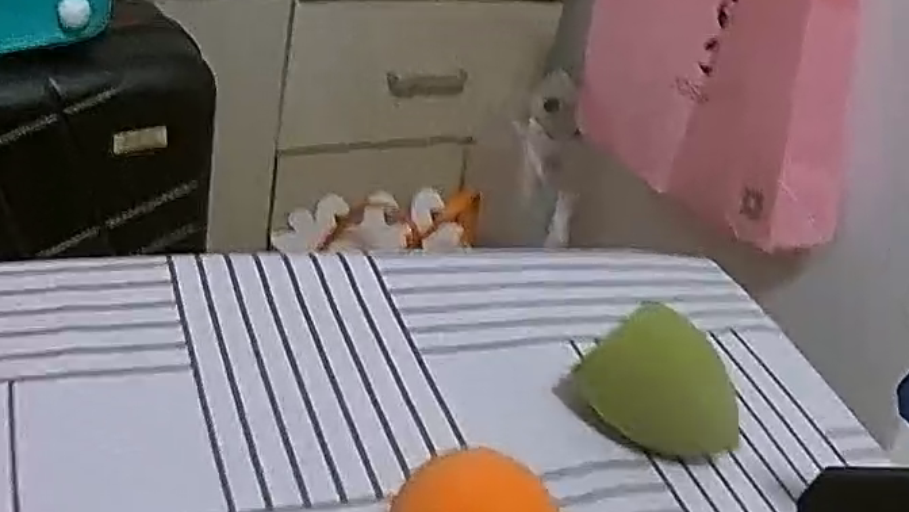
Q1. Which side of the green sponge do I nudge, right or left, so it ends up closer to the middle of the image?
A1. right

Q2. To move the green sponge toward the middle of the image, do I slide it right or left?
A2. left

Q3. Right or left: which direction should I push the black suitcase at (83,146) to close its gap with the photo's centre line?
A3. right

